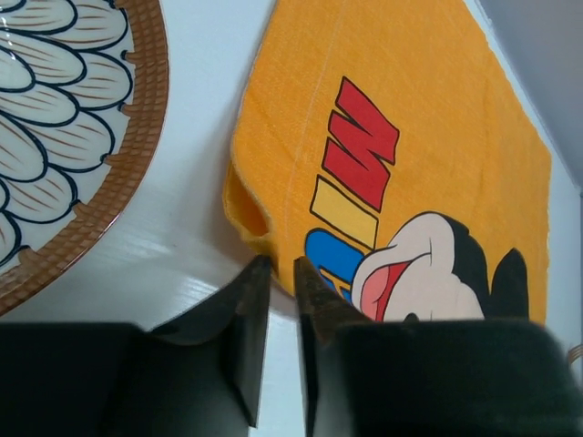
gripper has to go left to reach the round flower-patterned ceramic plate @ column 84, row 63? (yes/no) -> yes
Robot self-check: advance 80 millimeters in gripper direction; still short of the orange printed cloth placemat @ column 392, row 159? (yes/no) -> yes
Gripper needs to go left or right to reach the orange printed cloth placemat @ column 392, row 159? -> From what I can see, right.
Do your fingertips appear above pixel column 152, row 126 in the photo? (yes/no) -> No.
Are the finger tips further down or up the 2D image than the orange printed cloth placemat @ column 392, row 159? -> The finger tips are further down in the 2D image.
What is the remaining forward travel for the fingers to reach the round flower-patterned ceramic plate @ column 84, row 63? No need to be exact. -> Around 5 centimeters to go.
